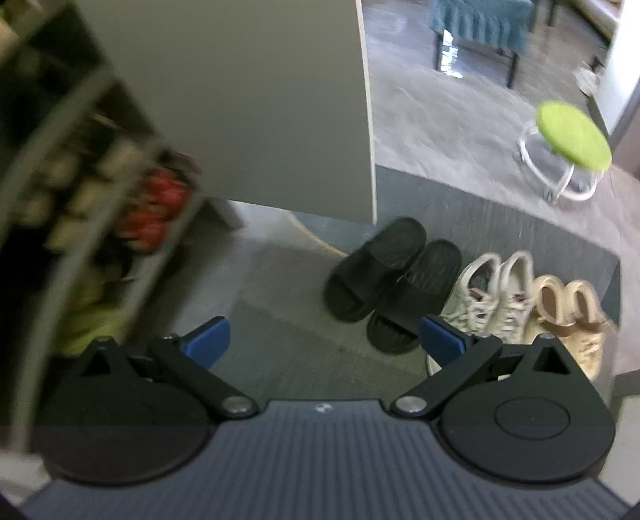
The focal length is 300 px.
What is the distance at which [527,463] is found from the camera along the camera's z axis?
0.035 meters

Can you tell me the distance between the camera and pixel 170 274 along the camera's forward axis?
62.3 centimetres

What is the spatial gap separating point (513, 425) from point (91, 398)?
0.094 metres

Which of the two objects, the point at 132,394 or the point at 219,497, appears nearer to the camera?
the point at 219,497

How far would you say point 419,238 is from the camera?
55.3 centimetres

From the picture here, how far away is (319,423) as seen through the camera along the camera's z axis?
5.4cm

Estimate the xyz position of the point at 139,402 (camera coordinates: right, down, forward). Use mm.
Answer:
(-43, 32, 52)

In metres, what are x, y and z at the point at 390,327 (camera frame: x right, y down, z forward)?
(0.105, 0.113, 0.484)

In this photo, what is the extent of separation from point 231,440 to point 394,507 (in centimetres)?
3.2

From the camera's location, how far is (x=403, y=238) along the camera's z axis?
0.557 m

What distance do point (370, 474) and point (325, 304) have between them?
49.3cm

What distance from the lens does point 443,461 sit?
1.62 inches

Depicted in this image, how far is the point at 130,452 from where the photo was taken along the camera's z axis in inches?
1.48

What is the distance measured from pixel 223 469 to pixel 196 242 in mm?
688

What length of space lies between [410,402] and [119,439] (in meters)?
0.063

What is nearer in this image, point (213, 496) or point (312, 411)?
point (213, 496)

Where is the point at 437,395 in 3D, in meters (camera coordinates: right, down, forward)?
(0.026, 0.032, 0.061)

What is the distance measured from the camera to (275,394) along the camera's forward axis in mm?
457

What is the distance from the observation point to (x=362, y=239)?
0.599 metres

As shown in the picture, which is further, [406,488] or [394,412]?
[394,412]
